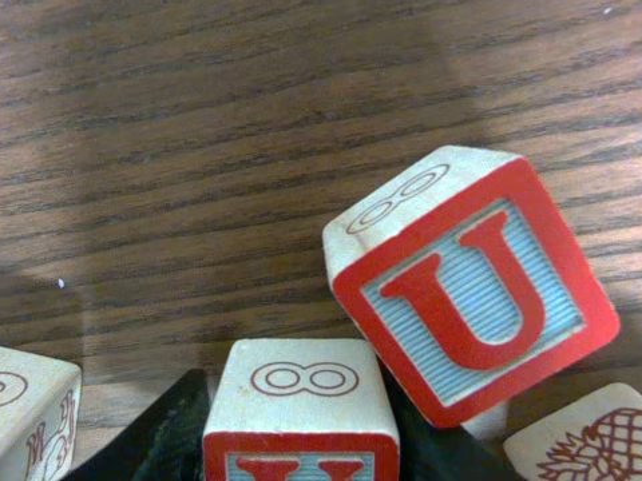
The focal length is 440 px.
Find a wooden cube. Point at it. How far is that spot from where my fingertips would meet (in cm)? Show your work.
Where the fingertips would meet: pixel (287, 394), depth: about 9.5 cm
Wooden cube: pixel (302, 422), depth: about 6.7 cm
Ahead = object depth - fingertip depth = 6.7 - 9.5 = -2.8 cm
Right of the fingertips: about 0.3 cm
Down from the fingertips: about -0.5 cm
Straight-line distance = sqrt(ahead^2 + right^2 + down^2) = sqrt((-2.8)^2 + 0.3^2 + (-0.5)^2) = 2.9 cm
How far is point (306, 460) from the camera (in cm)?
6.6
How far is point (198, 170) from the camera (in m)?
0.086
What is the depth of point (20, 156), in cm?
8.5
